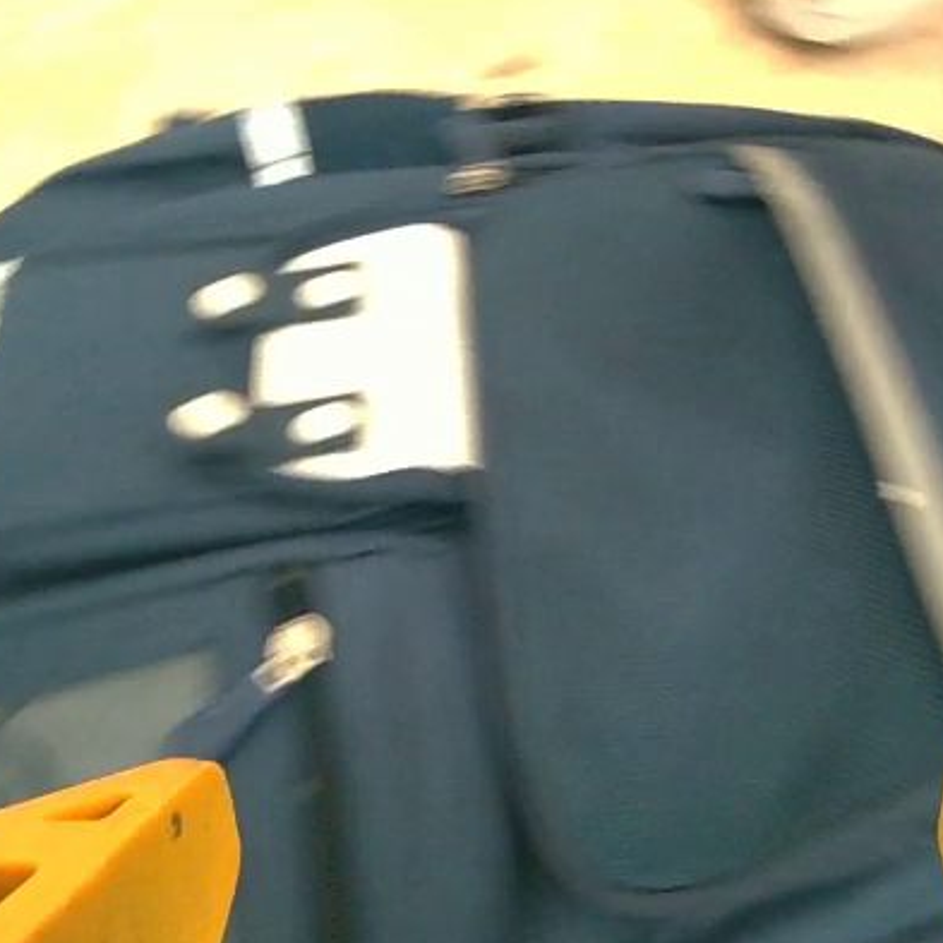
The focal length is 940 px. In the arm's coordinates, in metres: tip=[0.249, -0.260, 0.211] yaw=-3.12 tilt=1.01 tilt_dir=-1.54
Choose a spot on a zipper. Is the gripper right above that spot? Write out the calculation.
Zipper: pixel (301, 644)
Where the gripper would land: (603, 929)
Offset right in the picture: about -0.074 m
Offset up in the picture: about 0.062 m
Picture right, in the arm's axes = (cos(yaw), sin(yaw)) = (cos(-3.12), sin(-3.12)) = (-1.000, -0.022)
Picture up, in the arm's axes = (-sin(yaw), cos(yaw)) = (0.022, -1.000)
Move = offset right * picture right + offset up * picture up = -0.074 * (-1.000, -0.022) + 0.062 * (0.022, -1.000) = (0.075, -0.060) m
New position = tip + move = (0.249, -0.260) + (0.075, -0.060) = (0.324, -0.320) m
Length of the move = sqrt(0.075^2 + (-0.060)^2) = 0.096 m
Lined up (within 0.02 m)? 0.096 >= 0.02, so no
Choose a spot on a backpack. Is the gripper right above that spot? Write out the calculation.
Backpack: pixel (584, 490)
Where the gripper would land: (603, 929)
Offset right in the picture: about -0.004 m
Offset up in the picture: about 0.099 m
Picture right, in the arm's axes = (cos(yaw), sin(yaw)) = (cos(-3.12), sin(-3.12)) = (-1.000, -0.022)
Picture up, in the arm's axes = (-sin(yaw), cos(yaw)) = (0.022, -1.000)
Move = offset right * picture right + offset up * picture up = -0.004 * (-1.000, -0.022) + 0.099 * (0.022, -1.000) = (0.006, -0.099) m
New position = tip + move = (0.249, -0.260) + (0.006, -0.099) = (0.255, -0.359) m
Length of the move = sqrt(0.006^2 + (-0.099)^2) = 0.099 m
Lined up (within 0.02 m)? 0.099 >= 0.02, so no
